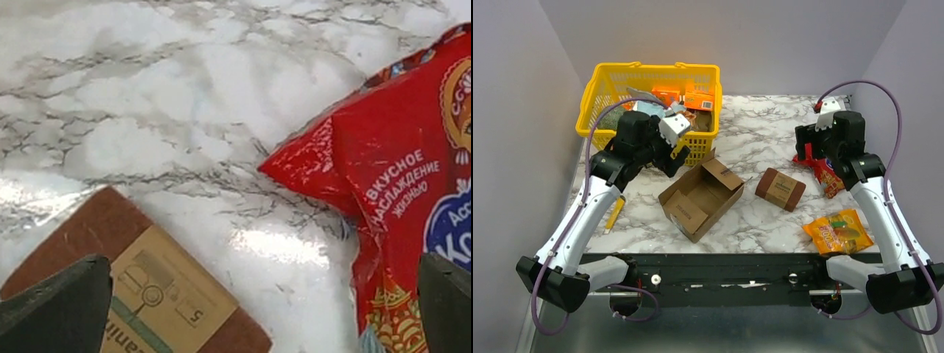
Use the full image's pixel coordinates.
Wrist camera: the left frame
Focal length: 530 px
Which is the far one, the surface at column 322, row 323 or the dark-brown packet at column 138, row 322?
The surface at column 322, row 323
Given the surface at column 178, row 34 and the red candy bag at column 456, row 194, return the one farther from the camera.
The surface at column 178, row 34
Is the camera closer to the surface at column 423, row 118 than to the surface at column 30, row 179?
Yes
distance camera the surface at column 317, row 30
Roughly 42.8 cm
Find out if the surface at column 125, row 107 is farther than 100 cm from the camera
No
